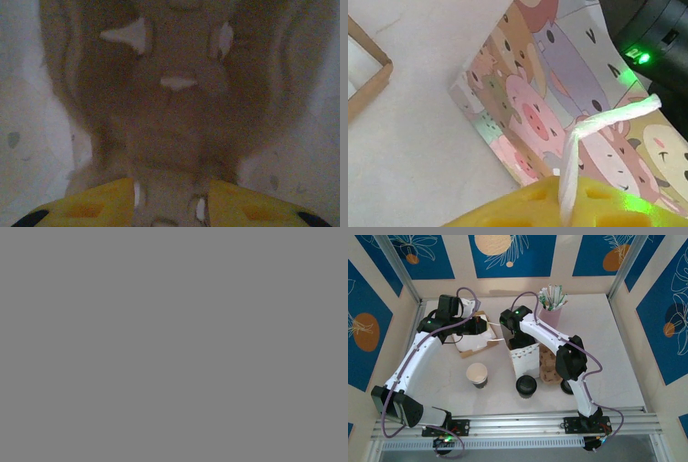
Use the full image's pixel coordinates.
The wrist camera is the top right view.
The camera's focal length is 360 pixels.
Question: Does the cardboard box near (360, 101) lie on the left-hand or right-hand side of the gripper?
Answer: left

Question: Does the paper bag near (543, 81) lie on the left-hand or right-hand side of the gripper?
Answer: left

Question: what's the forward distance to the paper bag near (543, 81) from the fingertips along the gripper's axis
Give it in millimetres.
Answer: around 95 millimetres

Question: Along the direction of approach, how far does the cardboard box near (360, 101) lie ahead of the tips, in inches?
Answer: around 6.3 inches

